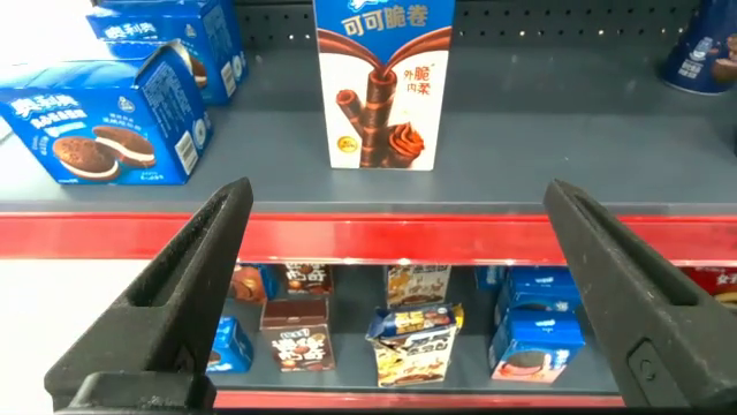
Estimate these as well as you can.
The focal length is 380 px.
Report the depth value at the point at (x=638, y=48).
(A) 19.4cm (B) 41.6cm
Answer: B
What's the camera's distance to the point at (x=698, y=67)?
(A) 50.7cm (B) 34.8cm
Answer: B
Give the depth of the point at (x=356, y=303) relative to the camera.
(A) 14.0cm (B) 63.9cm (C) 29.9cm
Answer: B
If you measured from the camera, how much farther would the point at (x=290, y=301) be than the point at (x=400, y=173)?
(A) 13.9cm (B) 21.4cm
Answer: B
how far away is the point at (x=156, y=69) from the point at (x=638, y=48)
(A) 85.7cm (B) 48.6cm
Answer: B
